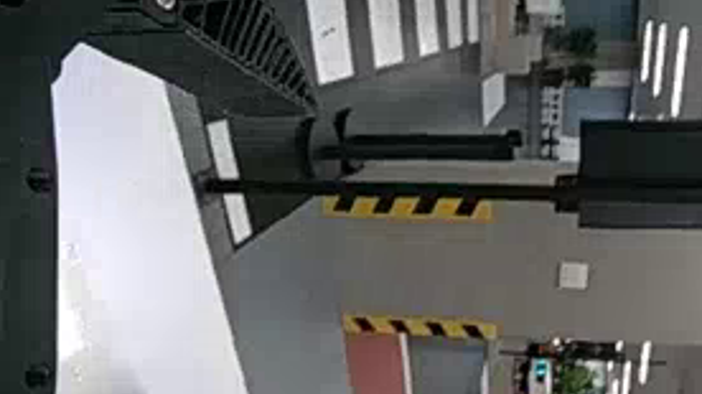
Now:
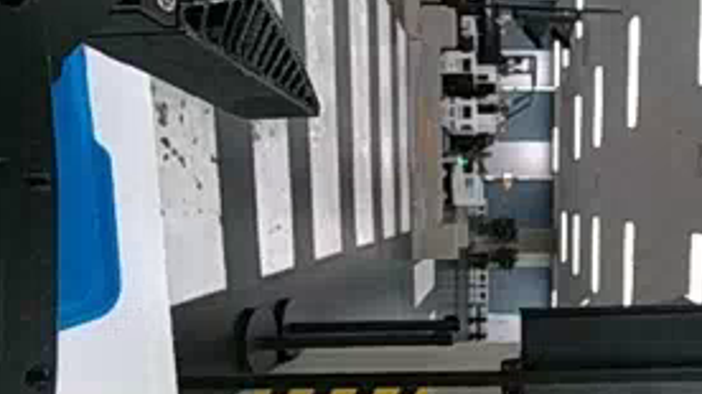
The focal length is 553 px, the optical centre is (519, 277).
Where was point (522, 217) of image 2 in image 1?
[603, 28]
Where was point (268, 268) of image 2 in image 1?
[325, 76]
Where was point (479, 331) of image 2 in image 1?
[551, 154]
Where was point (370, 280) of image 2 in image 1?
[435, 94]
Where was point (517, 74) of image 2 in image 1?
out of view
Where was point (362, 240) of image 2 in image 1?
[426, 49]
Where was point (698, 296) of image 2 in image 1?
out of view
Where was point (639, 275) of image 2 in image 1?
out of view
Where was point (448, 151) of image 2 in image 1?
out of view
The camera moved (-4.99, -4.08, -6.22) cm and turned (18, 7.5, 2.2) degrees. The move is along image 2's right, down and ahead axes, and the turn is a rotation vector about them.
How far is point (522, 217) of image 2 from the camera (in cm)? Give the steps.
In image 1: (603, 28)
Lens distortion: small
Without the rotation = (603, 28) rotated by (-18, -7.5, -2.2) degrees = (520, 217)
Shift in x = 520 - 522 = -2 px, too small to triangulate
Estimated depth ≈ 1097.4 cm
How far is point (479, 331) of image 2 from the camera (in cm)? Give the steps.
In image 1: (551, 154)
Lens distortion: small
Without the rotation = (551, 154) rotated by (-18, -7.5, -2.2) degrees = (477, 330)
Shift in x = 477 - 479 = -2 px, too small to triangulate
Estimated depth ≈ 1098.7 cm
